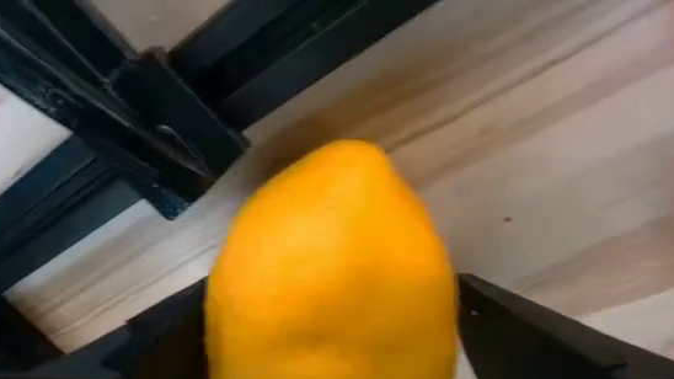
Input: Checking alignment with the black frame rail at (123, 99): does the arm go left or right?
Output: left
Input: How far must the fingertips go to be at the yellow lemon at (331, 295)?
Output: approximately 0.044 m
